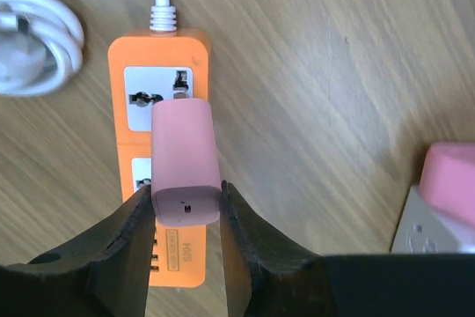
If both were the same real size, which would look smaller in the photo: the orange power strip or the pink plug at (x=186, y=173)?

the orange power strip

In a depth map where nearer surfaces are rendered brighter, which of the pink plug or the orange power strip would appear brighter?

the pink plug

